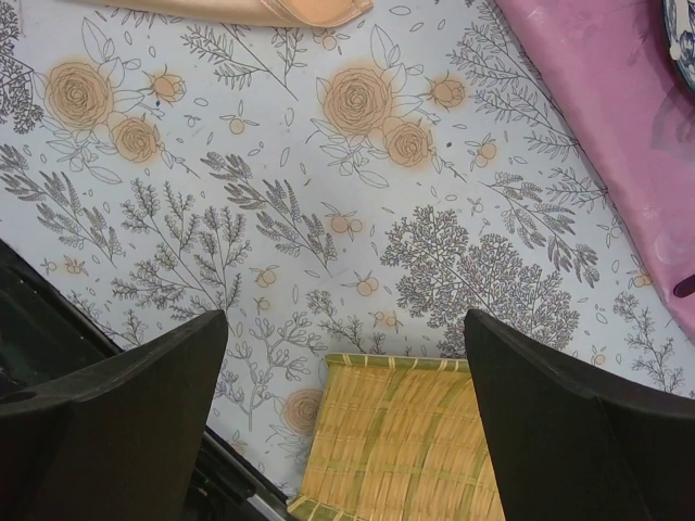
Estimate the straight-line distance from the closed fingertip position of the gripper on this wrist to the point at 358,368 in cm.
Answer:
13.7

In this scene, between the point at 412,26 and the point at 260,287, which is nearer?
the point at 412,26

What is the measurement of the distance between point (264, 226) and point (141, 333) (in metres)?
0.118

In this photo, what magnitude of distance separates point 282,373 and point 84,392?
23.9 centimetres

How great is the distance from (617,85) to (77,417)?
30.8cm

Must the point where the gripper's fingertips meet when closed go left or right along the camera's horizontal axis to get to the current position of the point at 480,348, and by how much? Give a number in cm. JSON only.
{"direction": "right", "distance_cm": 4.2}

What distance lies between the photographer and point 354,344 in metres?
0.305

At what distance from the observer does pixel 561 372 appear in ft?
0.290

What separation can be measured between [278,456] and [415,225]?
20.4cm

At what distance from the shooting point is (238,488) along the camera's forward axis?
12.84 inches

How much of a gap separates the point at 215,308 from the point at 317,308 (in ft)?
0.232

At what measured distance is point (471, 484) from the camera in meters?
0.322

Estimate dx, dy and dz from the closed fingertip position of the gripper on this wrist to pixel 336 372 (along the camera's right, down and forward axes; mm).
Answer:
(-6, 51, 129)

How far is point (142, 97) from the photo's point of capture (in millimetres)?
261

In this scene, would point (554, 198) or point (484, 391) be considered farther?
point (554, 198)

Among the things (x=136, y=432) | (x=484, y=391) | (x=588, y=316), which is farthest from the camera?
(x=588, y=316)

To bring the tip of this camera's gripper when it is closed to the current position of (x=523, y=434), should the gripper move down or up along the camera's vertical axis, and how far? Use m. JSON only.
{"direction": "down", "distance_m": 0.020}

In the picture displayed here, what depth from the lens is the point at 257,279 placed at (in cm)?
29.1

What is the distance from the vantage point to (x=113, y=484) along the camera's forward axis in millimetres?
79

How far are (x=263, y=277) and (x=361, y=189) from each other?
8.9cm

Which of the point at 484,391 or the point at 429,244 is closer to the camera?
the point at 484,391

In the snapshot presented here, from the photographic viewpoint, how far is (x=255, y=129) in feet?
0.877

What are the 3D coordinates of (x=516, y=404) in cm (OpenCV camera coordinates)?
(4.1, 3.4, 10.4)

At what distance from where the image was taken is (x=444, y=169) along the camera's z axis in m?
0.276

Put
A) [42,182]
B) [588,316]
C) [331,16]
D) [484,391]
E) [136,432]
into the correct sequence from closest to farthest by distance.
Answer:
[136,432]
[484,391]
[331,16]
[42,182]
[588,316]

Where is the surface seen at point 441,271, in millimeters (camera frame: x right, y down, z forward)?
(64, 5, 293)

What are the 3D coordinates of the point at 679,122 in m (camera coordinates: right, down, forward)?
(0.205, -0.089, 0.261)
